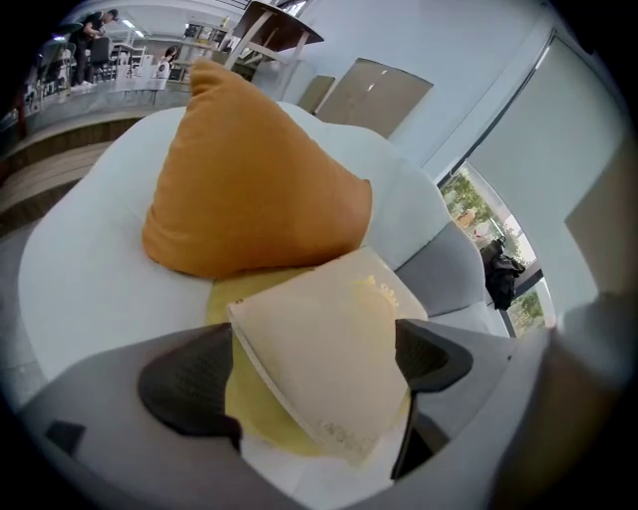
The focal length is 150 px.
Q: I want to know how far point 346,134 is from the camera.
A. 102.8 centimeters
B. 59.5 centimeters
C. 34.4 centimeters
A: C
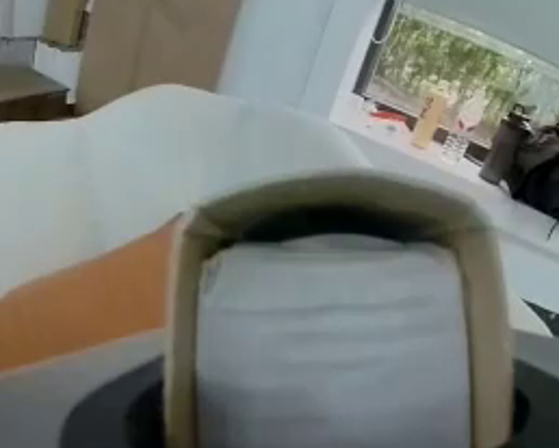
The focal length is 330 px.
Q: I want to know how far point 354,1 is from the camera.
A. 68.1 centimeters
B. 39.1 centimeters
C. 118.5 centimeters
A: A
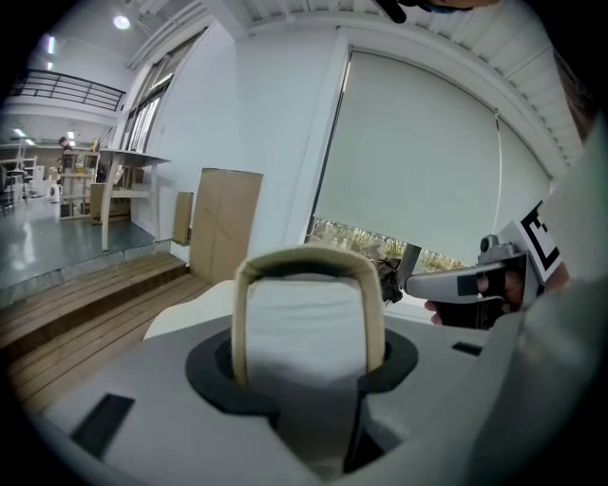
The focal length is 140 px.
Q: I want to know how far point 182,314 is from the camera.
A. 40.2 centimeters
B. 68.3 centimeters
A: A
